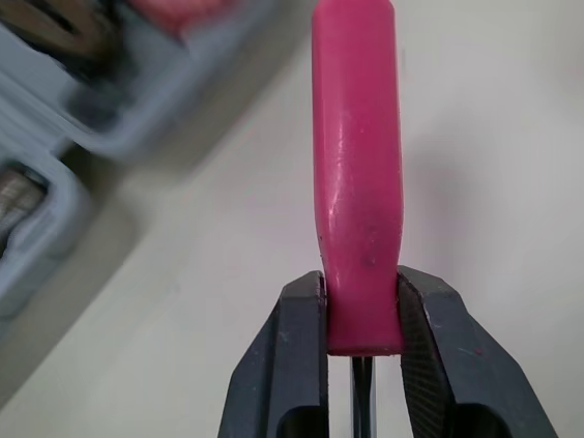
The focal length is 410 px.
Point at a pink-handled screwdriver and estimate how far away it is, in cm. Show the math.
Position in the image: (355, 156)
Endpoints: (320, 249), (398, 246)
Apparent size = sqrt((398 - 320)^2 + (249 - 246)^2) = 78 px
Physical size: about 1.7 cm
Distance = focal length * physical size / apparent size = 410 * 1.7 / 78 = 8.9 cm
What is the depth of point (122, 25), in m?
0.16
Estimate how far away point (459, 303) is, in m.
0.07
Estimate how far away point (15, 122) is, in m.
0.14
